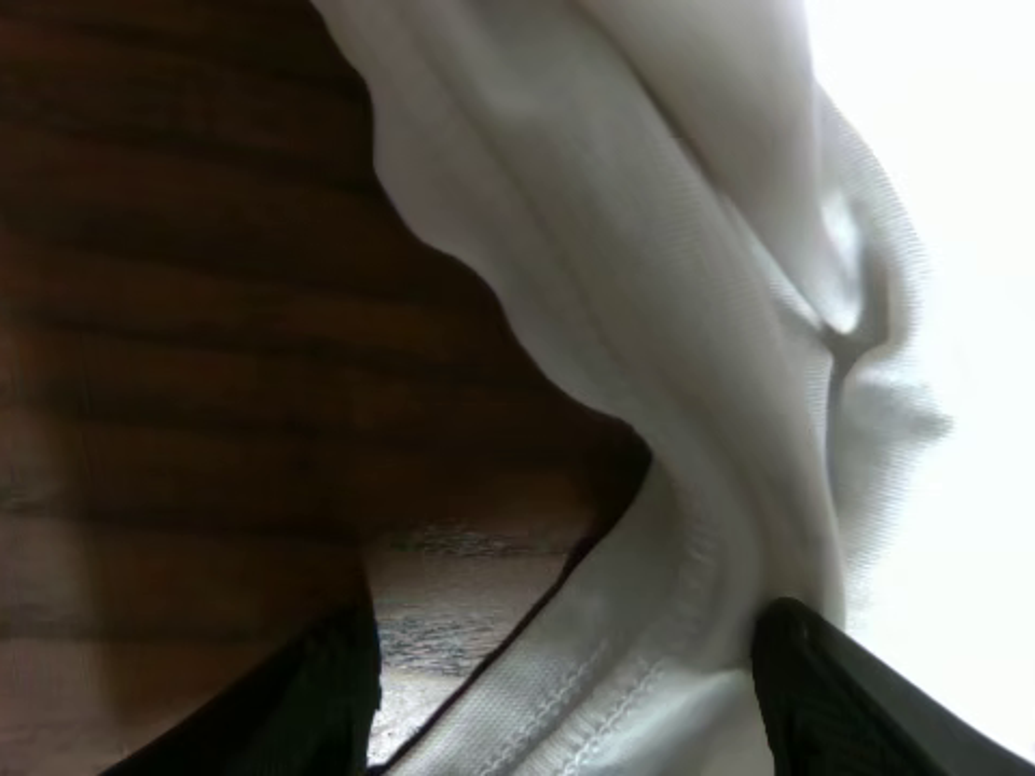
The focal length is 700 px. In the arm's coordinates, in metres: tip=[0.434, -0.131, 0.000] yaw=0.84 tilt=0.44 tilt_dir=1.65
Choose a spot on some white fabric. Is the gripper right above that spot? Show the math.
White fabric: at (818, 311)
Spot straight below the gripper: (548, 617)
Offset right in the picture ≈ 0.040 m
Offset up in the picture ≈ 0.044 m
Picture right, in the arm's axes = (cos(yaw), sin(yaw)) = (cos(0.84), sin(0.84)) = (0.667, 0.745)
Picture up, in the arm's axes = (-sin(yaw), cos(yaw)) = (-0.745, 0.667)
Move = offset right × picture right + offset up × picture up = 0.040 × (0.667, 0.745) + 0.044 × (-0.745, 0.667) = (-0.006, 0.059) m
Target = tip + move = (0.434, -0.131) + (-0.006, 0.059) = (0.428, -0.072) m
Distance to move = √((-0.006)² + 0.059²) = 0.059 m
Lined up (within 0.02 m)? 0.059 ≥ 0.02, so no
